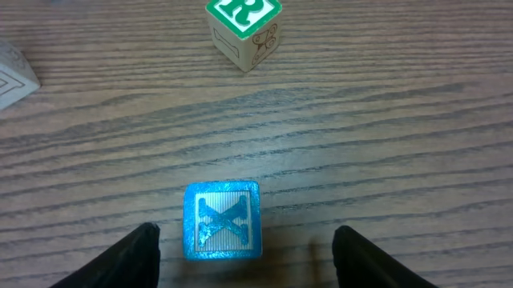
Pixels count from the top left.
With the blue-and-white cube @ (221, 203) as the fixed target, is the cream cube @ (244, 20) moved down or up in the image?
Down
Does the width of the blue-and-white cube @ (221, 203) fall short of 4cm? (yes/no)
Yes
